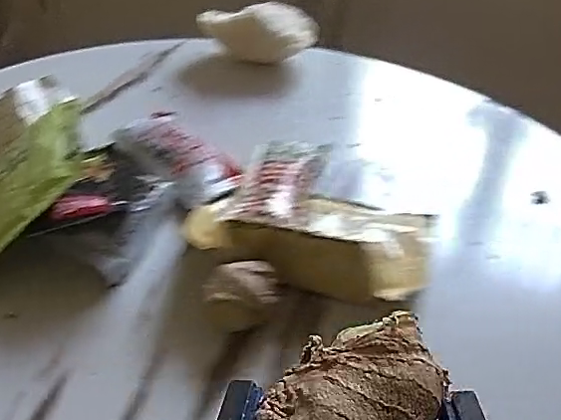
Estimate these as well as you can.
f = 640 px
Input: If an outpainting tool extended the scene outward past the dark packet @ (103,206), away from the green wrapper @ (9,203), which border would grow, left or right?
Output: right
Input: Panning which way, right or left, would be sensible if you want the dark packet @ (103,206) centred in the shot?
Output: left
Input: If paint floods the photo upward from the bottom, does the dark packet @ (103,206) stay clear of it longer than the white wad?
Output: no
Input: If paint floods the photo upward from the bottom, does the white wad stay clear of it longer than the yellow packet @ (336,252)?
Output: yes
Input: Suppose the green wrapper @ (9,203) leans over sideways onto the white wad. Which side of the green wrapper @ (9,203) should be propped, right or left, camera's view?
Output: right
